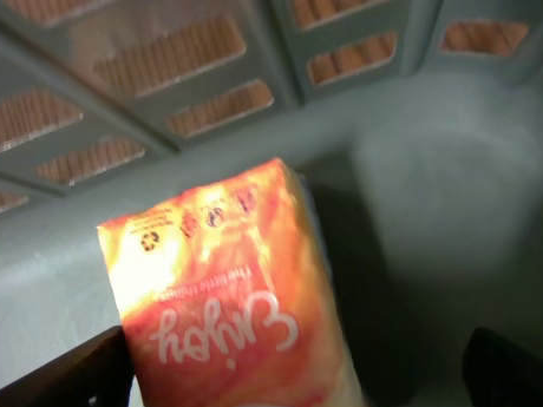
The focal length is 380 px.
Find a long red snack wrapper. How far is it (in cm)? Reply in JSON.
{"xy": [220, 279], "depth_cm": 8.1}
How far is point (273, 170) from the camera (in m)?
0.082
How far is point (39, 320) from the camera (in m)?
0.127
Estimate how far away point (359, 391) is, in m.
0.081
